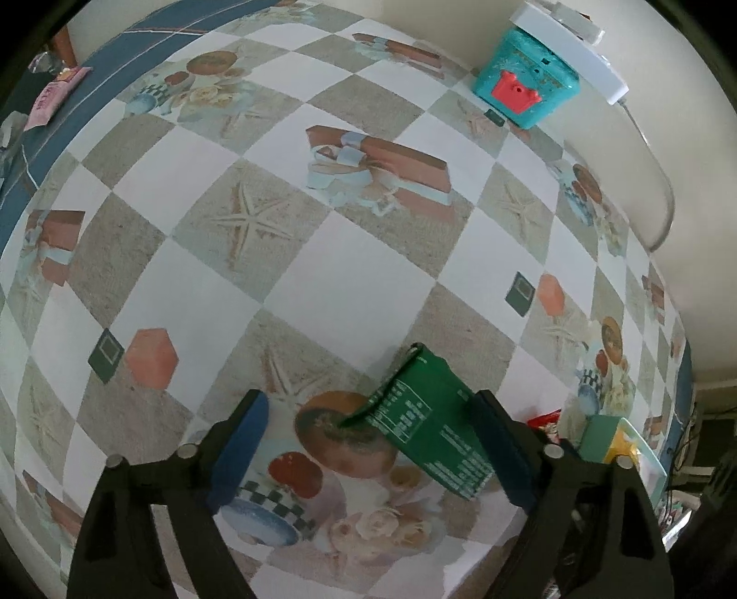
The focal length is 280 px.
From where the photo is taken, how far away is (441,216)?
156 millimetres

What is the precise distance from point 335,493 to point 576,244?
0.838ft

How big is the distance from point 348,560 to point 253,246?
0.574 ft

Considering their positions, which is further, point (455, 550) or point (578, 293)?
point (578, 293)

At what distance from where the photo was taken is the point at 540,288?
168mm

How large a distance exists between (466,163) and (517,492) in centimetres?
19.5

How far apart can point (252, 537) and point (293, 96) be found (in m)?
0.270

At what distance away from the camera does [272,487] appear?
0.112 metres

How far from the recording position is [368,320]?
136mm

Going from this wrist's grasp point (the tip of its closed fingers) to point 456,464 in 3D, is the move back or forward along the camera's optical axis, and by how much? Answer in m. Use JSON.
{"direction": "back", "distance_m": 0.022}

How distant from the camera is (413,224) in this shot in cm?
15.1

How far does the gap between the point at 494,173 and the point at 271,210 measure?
6.29 inches

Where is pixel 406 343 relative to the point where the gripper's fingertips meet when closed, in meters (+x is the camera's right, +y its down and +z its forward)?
(0.020, -0.021, 0.009)

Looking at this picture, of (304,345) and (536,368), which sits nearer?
(304,345)

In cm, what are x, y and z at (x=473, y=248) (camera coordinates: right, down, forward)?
(6.3, -4.1, 15.8)

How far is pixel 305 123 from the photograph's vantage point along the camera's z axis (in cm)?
14.6

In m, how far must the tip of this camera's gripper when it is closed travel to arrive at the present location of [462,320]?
0.064

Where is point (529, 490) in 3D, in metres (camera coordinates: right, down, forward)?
(0.047, 0.050, 0.060)

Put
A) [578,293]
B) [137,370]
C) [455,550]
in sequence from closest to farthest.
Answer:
[137,370]
[455,550]
[578,293]

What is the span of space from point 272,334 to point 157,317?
0.202ft

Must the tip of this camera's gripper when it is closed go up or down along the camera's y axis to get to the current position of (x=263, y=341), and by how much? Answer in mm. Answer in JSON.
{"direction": "up", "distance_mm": 23}

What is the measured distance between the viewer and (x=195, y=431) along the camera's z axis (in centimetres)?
10.8

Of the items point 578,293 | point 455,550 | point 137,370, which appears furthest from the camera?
point 578,293

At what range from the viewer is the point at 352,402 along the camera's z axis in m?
0.129

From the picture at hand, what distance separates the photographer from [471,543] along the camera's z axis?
0.129 m

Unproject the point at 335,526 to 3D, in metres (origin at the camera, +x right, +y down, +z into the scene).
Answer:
(-0.016, 0.107, 0.115)

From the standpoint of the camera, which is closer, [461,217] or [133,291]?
[133,291]
